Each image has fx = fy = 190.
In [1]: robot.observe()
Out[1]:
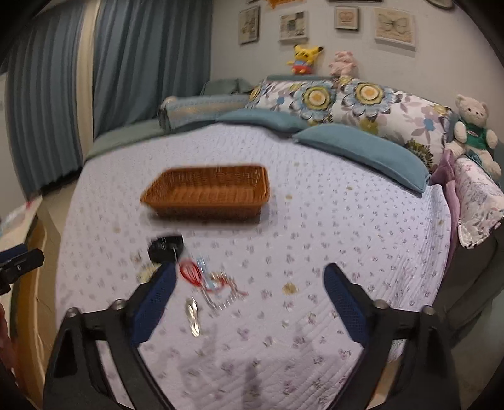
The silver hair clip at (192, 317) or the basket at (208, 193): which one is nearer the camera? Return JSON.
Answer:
{"answer": "silver hair clip"}
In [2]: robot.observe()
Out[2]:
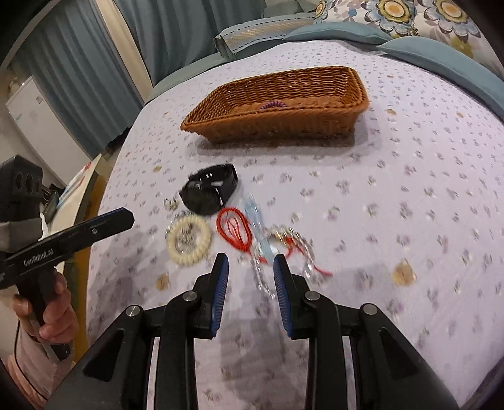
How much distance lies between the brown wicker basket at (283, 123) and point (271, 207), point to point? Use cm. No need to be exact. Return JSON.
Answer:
{"answer_cm": 12}
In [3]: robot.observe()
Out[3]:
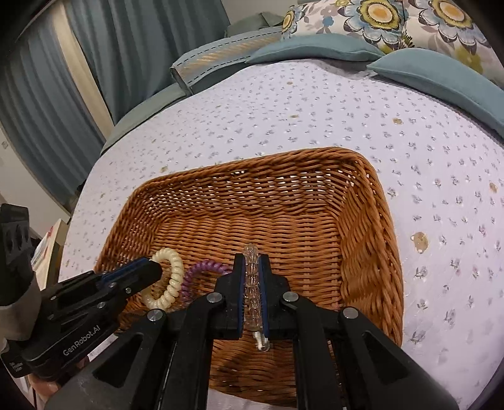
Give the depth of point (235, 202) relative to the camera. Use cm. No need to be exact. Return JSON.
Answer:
{"answer_cm": 21}
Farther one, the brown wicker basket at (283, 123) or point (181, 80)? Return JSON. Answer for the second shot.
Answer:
{"answer": "point (181, 80)"}
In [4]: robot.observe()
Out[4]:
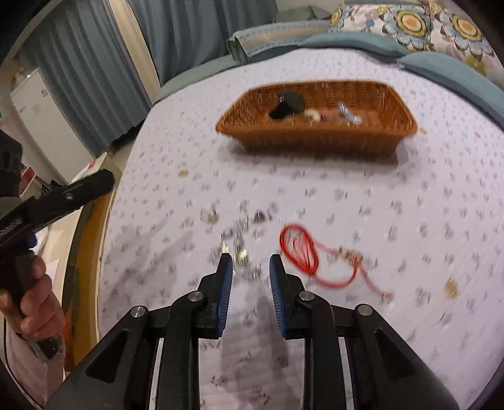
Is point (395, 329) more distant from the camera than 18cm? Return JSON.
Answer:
{"answer": false}
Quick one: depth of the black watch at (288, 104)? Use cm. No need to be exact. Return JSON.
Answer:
{"answer_cm": 26}
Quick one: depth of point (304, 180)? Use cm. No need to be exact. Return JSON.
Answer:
{"answer_cm": 23}
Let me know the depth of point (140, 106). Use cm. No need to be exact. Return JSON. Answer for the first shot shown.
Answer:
{"answer_cm": 184}
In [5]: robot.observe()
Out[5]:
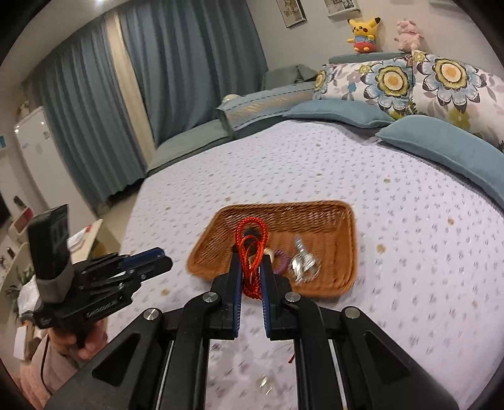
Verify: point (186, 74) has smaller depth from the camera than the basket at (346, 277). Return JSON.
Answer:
{"answer": false}
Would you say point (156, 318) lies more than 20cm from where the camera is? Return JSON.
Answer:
{"answer": false}
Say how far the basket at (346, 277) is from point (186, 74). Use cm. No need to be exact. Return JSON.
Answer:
{"answer_cm": 245}
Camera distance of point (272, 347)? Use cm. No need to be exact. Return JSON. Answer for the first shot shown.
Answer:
{"answer_cm": 19}
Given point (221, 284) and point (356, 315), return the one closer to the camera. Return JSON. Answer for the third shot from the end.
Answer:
{"answer": "point (356, 315)"}
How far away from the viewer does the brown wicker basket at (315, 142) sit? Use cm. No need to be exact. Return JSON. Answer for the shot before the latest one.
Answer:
{"answer_cm": 24}
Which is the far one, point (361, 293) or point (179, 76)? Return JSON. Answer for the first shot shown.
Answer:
{"answer": "point (179, 76)"}
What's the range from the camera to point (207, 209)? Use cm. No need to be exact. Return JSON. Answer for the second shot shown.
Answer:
{"answer_cm": 22}
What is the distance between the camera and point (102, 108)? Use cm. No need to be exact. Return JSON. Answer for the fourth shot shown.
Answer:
{"answer_cm": 150}
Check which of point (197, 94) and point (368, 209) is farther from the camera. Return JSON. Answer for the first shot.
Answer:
{"answer": "point (197, 94)"}
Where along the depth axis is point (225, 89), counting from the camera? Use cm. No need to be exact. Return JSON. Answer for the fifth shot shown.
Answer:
{"answer_cm": 200}
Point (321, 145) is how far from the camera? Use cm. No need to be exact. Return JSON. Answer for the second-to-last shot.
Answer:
{"answer_cm": 25}
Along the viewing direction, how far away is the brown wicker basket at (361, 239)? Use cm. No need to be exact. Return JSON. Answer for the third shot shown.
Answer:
{"answer_cm": 12}
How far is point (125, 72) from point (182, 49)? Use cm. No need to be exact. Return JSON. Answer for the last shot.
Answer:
{"answer_cm": 71}
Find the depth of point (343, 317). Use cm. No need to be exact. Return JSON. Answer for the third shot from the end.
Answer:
{"answer_cm": 6}
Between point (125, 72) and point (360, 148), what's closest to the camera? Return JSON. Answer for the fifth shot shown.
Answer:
{"answer": "point (360, 148)"}
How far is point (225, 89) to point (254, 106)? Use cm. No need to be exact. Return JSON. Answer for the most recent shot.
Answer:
{"answer_cm": 126}
